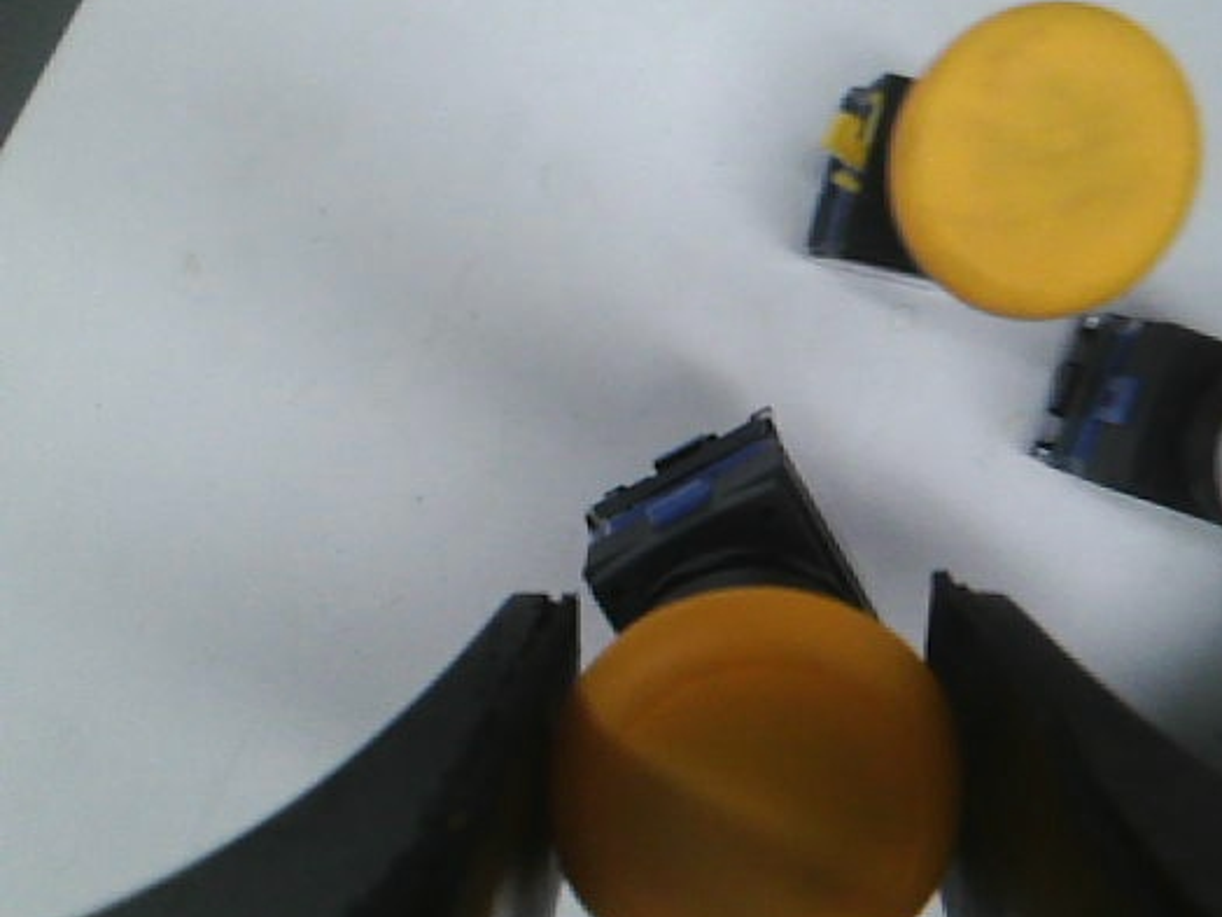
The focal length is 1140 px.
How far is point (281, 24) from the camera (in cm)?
19.5
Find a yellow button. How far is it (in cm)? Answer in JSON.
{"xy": [1050, 134], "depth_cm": 13.4}
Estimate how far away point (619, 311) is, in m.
0.207
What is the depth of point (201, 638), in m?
0.206
